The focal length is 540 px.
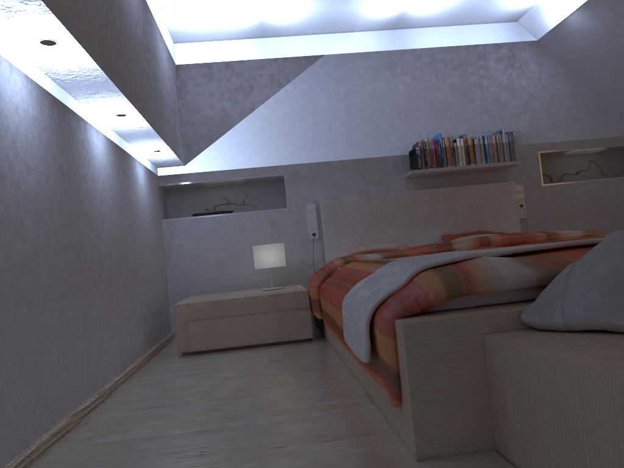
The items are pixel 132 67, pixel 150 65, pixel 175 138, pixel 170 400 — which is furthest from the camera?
pixel 175 138

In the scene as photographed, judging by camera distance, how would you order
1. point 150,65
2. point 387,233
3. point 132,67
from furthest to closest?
point 387,233, point 150,65, point 132,67

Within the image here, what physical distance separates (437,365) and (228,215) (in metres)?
3.18

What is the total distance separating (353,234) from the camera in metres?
4.38

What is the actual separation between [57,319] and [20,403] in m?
0.41

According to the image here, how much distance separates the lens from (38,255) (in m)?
1.91

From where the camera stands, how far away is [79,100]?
2.50 meters

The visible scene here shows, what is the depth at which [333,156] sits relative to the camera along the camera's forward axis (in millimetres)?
4493

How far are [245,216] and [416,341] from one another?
3130 mm

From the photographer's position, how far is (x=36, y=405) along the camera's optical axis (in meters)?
1.78

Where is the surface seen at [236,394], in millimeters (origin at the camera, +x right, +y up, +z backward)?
(-321, -680, -2288)

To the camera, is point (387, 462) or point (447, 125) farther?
point (447, 125)

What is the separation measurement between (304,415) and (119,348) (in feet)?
4.36

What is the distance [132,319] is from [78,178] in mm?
1020

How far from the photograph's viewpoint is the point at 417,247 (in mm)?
3558

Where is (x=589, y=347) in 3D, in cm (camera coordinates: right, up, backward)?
(59, -24, -116)

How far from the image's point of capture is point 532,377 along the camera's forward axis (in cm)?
118

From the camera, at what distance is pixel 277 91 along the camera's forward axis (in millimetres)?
4480

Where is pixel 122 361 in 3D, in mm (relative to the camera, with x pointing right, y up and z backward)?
(-993, -664, -2826)

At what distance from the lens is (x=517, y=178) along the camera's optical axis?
15.2 ft

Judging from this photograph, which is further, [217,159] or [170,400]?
[217,159]

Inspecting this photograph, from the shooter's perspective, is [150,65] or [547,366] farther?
[150,65]

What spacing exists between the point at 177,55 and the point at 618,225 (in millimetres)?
4021
